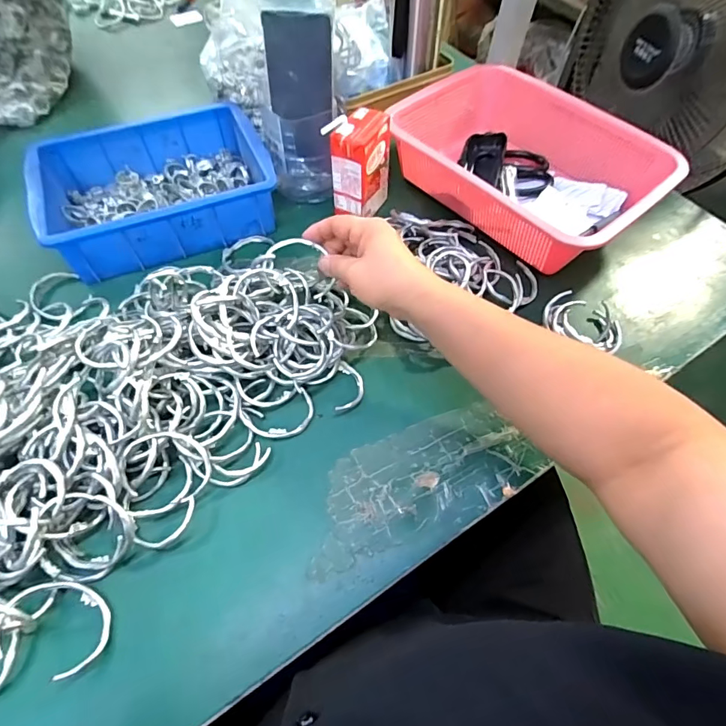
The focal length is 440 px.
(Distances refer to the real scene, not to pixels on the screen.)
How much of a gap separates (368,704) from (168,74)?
3.034ft

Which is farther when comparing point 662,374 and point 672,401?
point 662,374

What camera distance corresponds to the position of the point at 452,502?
14.42 inches

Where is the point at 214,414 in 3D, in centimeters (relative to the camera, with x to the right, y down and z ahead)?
(-12.9, 4.5, 38.4)

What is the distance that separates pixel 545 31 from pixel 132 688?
2163mm

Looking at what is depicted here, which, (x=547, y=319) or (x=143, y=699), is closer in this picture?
(x=143, y=699)

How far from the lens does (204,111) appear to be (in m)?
0.55

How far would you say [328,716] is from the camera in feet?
0.74

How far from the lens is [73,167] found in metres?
0.53

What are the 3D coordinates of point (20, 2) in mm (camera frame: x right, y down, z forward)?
(-461, -486, 593)

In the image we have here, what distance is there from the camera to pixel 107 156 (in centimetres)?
53.4

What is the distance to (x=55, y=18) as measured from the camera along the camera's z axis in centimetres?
63.4

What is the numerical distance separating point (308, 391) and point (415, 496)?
0.453ft

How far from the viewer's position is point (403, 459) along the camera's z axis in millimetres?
385

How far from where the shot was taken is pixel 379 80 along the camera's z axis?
0.64m

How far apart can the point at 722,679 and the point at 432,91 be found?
24.01 inches

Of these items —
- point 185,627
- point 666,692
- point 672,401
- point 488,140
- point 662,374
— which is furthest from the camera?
point 488,140

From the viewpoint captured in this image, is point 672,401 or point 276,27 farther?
point 276,27

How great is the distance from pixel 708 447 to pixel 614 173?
41.0 cm

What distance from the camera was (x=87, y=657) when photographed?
0.30 metres

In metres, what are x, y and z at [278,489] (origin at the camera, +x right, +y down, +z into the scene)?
(-0.071, 0.107, 0.370)

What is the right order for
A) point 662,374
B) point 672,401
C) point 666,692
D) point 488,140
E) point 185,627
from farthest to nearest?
1. point 488,140
2. point 662,374
3. point 185,627
4. point 672,401
5. point 666,692

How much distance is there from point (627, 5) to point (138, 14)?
814mm
